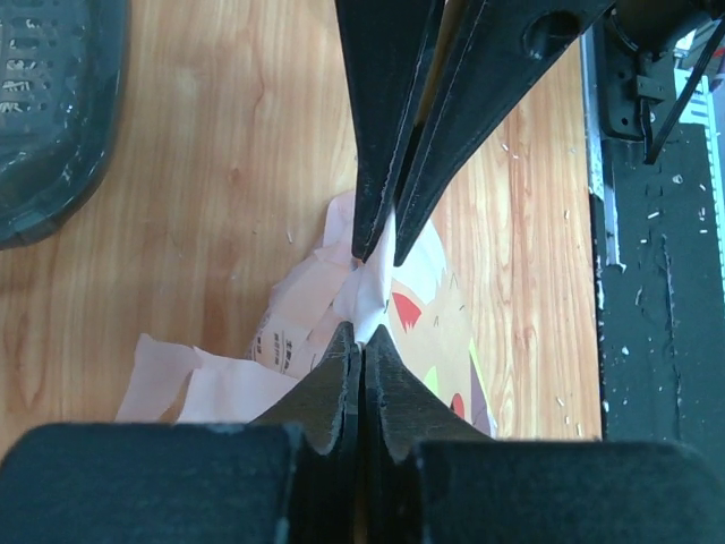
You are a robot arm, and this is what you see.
quick q: point [649, 394] under 20 centimeters from the cam? Reply YES or NO.
Answer: NO
Determine the distance from point [649, 394] to point [167, 376]. (in centimeters)
Answer: 33.2 centimeters
100 centimeters — is point [706, 112] closer than that to the camera? Reply YES or NO.
Answer: YES
Point [394, 221] and point [706, 112]: distance? (in centimeters)
Answer: 42.7 centimeters
What's the camera depth reading for point [167, 376]? (in centimeters)
Answer: 27.4 centimeters
Find the depth of point [460, 138]. (in centimeters)
Answer: 10.3 centimeters
Work out how far point [394, 221] is from the camera's viewpoint. (in centimeters)
Answer: 12.6 centimeters
How far does point [252, 449] lie from the point of view of this shot? (in centimeters)
Answer: 3.2 centimeters
